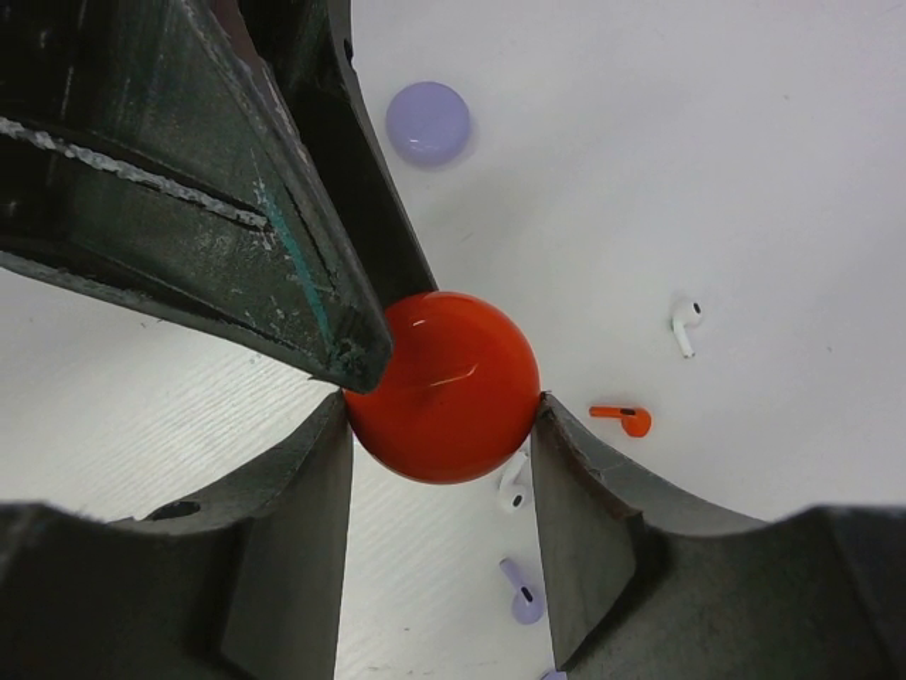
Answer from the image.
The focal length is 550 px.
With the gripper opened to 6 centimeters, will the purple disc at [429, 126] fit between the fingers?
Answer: Yes.
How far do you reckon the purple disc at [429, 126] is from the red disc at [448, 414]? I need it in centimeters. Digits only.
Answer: 23
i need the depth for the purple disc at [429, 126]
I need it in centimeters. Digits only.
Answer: 32
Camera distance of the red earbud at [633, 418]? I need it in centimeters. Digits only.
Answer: 29
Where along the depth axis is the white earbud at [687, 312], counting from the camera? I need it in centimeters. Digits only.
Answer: 31
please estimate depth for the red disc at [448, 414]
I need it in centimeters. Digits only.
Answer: 13
